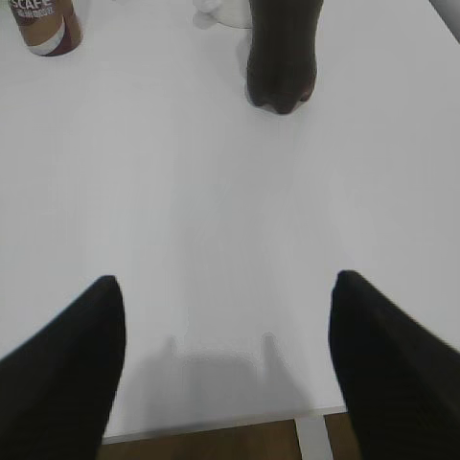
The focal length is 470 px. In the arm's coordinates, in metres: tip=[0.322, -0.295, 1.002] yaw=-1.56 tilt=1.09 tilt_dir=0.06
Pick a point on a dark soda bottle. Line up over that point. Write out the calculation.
Dark soda bottle: at (282, 57)
Spot straight below the gripper: (253, 454)
Offset right in the image ~ 0.036 m
Offset up in the image ~ 0.261 m
Image right, in the arm's axes = (cos(yaw), sin(yaw)) = (cos(-1.56), sin(-1.56)) = (0.011, -1.000)
Image up, in the arm's axes = (-sin(yaw), cos(yaw)) = (1.000, 0.011)
Move = offset right * image right + offset up * image up = 0.036 * (0.011, -1.000) + 0.261 * (1.000, 0.011) = (0.261, -0.033) m
Target = tip + move = (0.322, -0.295) + (0.261, -0.033) = (0.583, -0.328) m
Distance to move = sqrt(0.261**2 + (-0.033)**2) = 0.263 m
Lined up already (within 0.02 m)? 0.263 >= 0.02, so no
